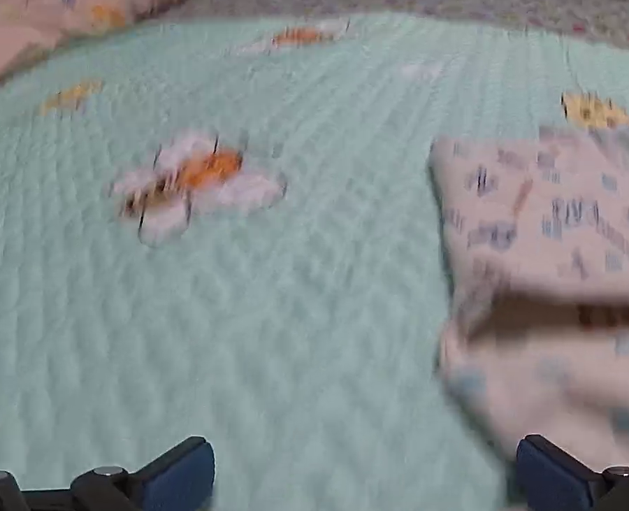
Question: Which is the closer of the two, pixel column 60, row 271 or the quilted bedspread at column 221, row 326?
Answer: The quilted bedspread at column 221, row 326.

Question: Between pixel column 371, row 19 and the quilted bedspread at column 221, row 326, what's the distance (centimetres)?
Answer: 64.4 cm.

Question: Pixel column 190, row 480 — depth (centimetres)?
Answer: 12.2 cm.

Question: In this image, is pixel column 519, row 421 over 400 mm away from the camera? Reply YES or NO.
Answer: NO.

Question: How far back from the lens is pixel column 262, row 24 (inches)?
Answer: 30.1 in.

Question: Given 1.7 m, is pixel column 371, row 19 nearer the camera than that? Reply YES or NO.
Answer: YES.

